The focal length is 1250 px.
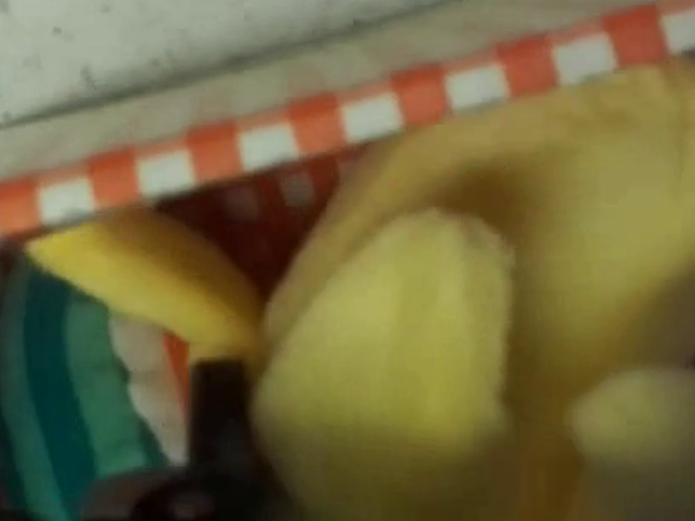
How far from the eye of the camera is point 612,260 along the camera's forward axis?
6.02 inches

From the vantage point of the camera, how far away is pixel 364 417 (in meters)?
0.15

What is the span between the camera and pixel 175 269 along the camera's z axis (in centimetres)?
17.9

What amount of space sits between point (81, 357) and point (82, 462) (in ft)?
0.05

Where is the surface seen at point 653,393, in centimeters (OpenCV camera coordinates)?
(3.4, 1.5, 14.6)

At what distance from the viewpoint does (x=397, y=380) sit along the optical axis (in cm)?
14.8

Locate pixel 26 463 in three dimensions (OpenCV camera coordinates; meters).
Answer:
(-0.051, 0.032, 0.194)

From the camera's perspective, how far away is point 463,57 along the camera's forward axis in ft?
0.42

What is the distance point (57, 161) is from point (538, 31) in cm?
5.3

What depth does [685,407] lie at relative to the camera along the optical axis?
14.6 cm

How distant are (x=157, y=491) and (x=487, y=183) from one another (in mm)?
59

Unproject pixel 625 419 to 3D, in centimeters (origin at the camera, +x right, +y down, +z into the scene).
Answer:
(3.1, 1.8, 14.5)

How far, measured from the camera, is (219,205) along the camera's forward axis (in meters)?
0.21

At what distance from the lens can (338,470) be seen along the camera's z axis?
0.15 m

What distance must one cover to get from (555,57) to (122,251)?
0.251 ft

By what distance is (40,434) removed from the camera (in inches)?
7.57
